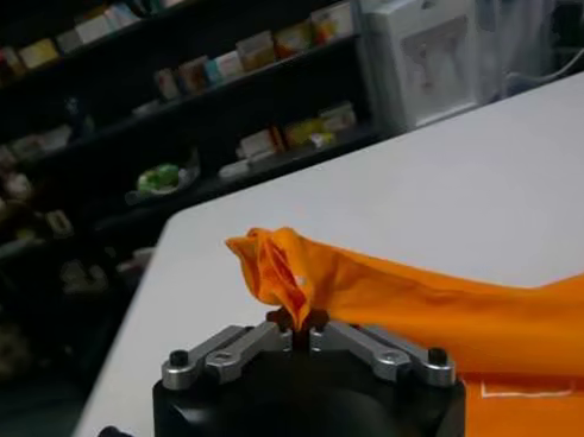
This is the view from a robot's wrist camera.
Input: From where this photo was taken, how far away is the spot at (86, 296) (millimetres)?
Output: From the lens, the spot at (86, 296) is about 2113mm away.
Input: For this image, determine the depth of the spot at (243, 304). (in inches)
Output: The spot at (243, 304) lies at roughly 16.8in from the camera.
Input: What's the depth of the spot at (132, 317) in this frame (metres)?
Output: The spot at (132, 317) sits 0.475m from the camera.
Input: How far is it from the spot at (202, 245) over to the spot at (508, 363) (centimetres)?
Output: The distance of the spot at (202, 245) from the spot at (508, 363) is about 42.7cm.
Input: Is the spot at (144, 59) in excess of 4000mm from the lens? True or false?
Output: False
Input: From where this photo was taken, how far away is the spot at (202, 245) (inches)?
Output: Looking through the camera, the spot at (202, 245) is about 22.5in away.
